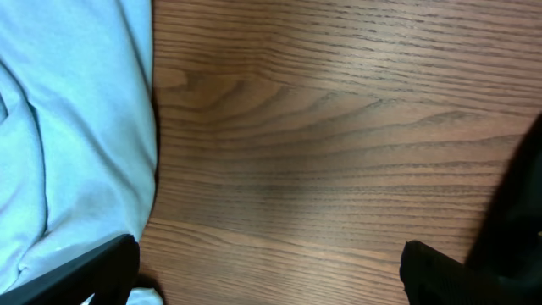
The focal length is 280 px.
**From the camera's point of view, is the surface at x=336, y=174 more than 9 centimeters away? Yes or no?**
yes

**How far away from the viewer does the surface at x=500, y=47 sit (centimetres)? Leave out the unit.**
16.4

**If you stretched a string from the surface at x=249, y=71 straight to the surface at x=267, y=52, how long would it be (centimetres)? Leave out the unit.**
1.7

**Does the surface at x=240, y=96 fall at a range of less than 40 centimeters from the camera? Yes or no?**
yes

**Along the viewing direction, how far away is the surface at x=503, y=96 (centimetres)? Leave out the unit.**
17.2

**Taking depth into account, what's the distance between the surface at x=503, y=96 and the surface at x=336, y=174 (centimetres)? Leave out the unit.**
11.6

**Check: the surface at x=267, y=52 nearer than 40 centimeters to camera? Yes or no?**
yes

